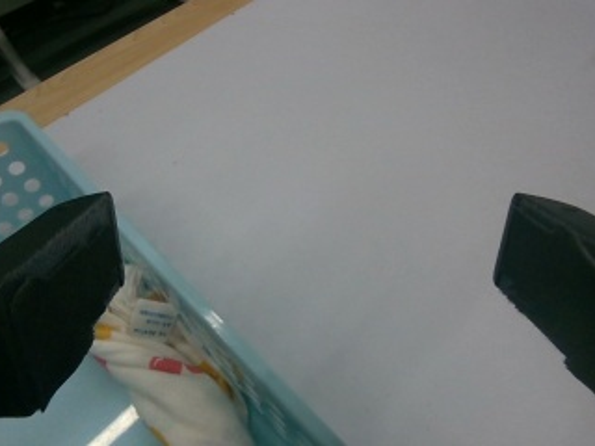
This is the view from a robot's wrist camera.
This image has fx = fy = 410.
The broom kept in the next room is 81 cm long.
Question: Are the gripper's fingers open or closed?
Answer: The gripper is open, with a wide gap between its two fingers.

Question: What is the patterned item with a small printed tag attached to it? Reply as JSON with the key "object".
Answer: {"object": "cloth"}

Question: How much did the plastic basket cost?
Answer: I can't tell the basket's price from the photo.

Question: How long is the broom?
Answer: 81 cm

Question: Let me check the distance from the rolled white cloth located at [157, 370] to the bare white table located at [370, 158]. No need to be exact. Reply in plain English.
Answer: 8 inches or so.

